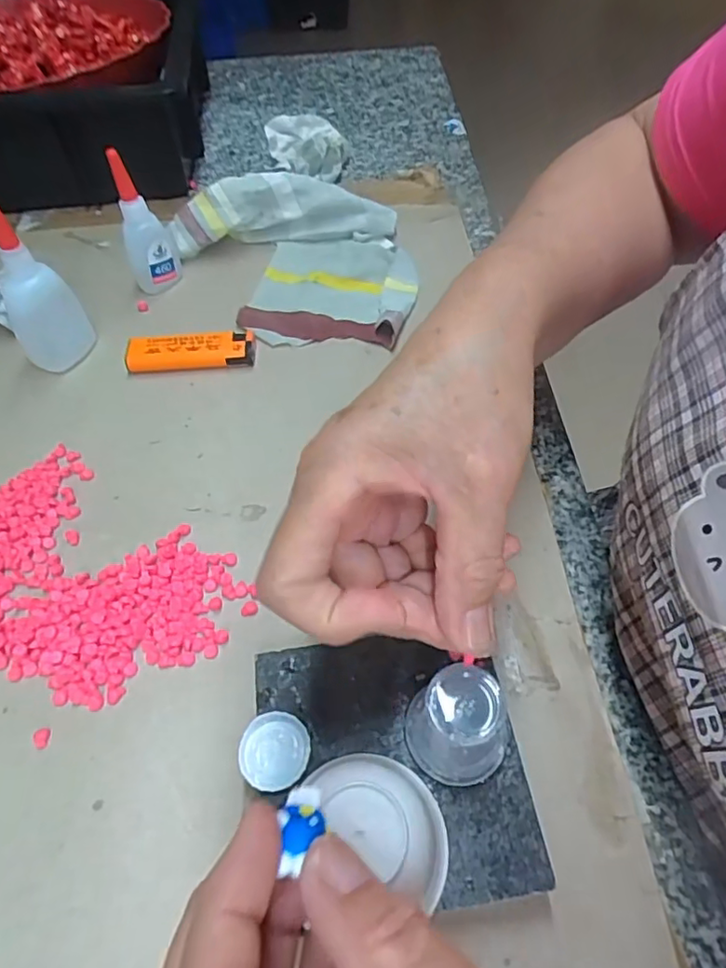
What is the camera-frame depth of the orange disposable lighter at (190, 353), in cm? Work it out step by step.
Opposite edges: (124, 357), (255, 348)
Real span parallel to the image plane ≈ 8.3 cm
Span in pixels = √((255 − 124)² + (357 − 348)²) = 131 px
Focal length ≈ 580 px
Depth = focal length × real span ÷ span in pixels = 580 × 8.3 ÷ 131 = 36.7 cm
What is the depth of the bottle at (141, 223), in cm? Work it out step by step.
Opposite edges: (112, 147), (166, 290)
Real span parallel to the image plane ≈ 10.4 cm
Span in pixels = √((166 − 112)² + (290 − 147)²) = 153 px
Depth = focal length × real span ÷ span in pixels = 580 × 10.4 ÷ 153 = 39.4 cm
